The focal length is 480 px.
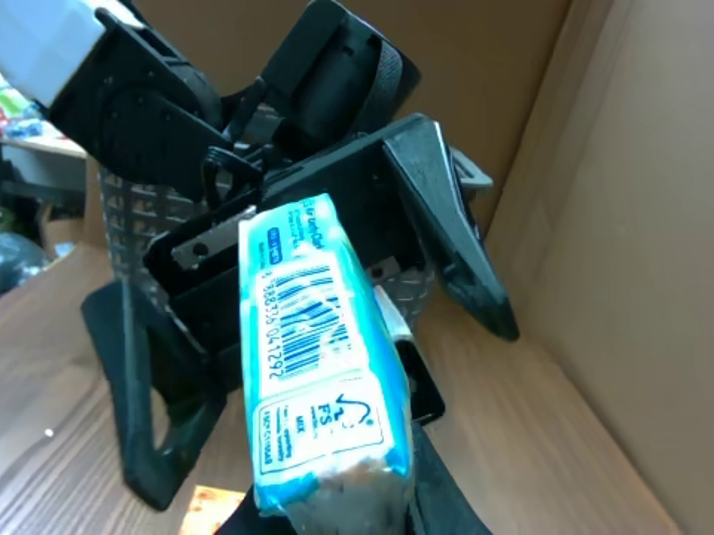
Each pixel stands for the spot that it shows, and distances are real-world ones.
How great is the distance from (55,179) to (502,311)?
2460mm

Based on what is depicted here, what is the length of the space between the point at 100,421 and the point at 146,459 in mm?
399

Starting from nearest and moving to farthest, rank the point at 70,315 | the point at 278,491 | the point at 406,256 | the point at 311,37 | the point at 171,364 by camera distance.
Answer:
the point at 278,491, the point at 171,364, the point at 406,256, the point at 311,37, the point at 70,315

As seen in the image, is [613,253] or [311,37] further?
[613,253]

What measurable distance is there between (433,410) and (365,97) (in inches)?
6.08

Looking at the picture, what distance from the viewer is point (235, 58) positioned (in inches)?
28.92

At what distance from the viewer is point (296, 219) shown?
0.104 m

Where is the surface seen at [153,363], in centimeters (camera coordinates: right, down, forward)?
(-7.3, 3.4, 17.3)

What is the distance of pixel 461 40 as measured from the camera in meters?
0.751

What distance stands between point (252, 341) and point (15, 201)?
2.574m

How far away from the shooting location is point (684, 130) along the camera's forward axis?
1.839 feet

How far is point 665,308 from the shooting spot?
0.554 metres

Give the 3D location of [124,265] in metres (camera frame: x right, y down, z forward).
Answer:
(-0.254, -0.002, 0.525)

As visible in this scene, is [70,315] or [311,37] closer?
[311,37]

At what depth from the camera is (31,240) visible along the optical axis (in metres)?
2.086

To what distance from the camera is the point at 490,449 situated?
0.533 metres

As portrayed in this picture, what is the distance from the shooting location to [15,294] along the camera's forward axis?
0.634 m

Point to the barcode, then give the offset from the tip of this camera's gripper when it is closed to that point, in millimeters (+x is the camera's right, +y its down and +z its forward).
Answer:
(311, 321), offset (-7, -26, -15)
